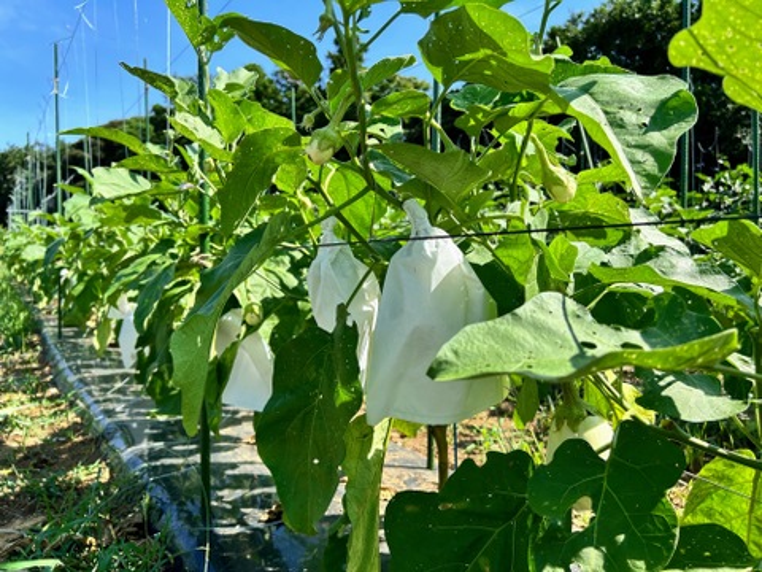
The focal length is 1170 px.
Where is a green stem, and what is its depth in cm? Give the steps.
Pixel: (521, 158)
Edges: (511, 200), (532, 116)
Apparent span = √((532 - 511)² + (200 - 116)²) = 87 px
Real span ≈ 9.9 cm
Distance = focal length · real span / apparent span = 1170 · 9.9 / 87 = 133.1 cm
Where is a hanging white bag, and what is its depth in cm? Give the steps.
Pixel: (424, 329)
Edges: (421, 421), (423, 208)
Apparent span = √((423 - 421)² + (421 - 208)²) = 213 px
Real span ≈ 22.0 cm
Distance = focal length · real span / apparent span = 1170 · 22.0 / 213 = 120.8 cm
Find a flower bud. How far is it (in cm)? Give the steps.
Pixel: (554, 177)
Edges: (532, 137), (569, 200)
Apparent span = √((569 - 532)² + (200 - 137)²) = 73 px
Real span ≈ 7.9 cm
Distance = focal length · real span / apparent span = 1170 · 7.9 / 73 = 126.6 cm
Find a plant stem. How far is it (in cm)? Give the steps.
Pixel: (442, 453)
Edges: (440, 426), (443, 486)
Apparent span = √((443 - 440)² + (486 - 426)²) = 60 px
Real span ≈ 7.5 cm
Distance = focal length · real span / apparent span = 1170 · 7.5 / 60 = 146.2 cm
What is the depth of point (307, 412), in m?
1.353
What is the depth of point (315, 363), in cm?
136.7
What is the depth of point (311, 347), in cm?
137.1
